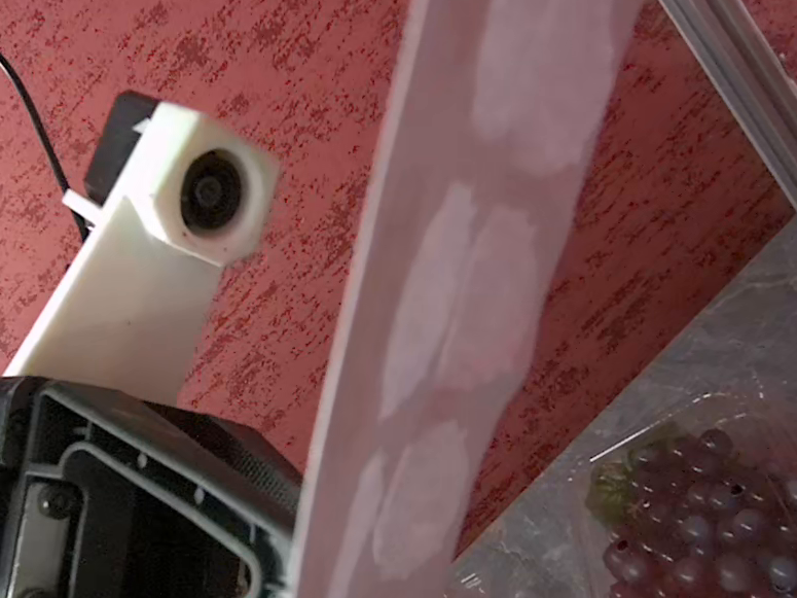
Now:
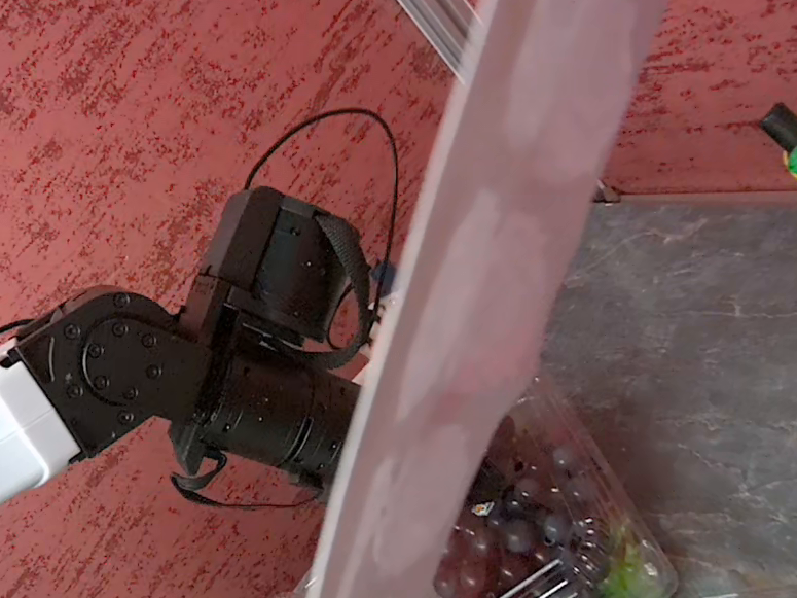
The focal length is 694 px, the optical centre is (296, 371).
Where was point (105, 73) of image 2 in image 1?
[299, 25]
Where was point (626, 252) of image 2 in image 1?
out of view
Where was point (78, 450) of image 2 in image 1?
moved
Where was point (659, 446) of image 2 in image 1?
out of view
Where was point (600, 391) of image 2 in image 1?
out of view
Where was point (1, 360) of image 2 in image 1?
moved
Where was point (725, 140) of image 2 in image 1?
out of view
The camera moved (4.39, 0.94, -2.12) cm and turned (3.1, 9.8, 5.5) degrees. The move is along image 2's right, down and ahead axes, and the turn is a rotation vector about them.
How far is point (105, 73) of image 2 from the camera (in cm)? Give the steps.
Same point in image 1: (299, 25)
Lens distortion: small, but non-square pixels can throw off triangulation
Depth ≈ 58.5 cm
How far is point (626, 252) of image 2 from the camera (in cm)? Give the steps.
Same point in image 1: out of view, so can't triangulate
Depth ≈ 62.9 cm
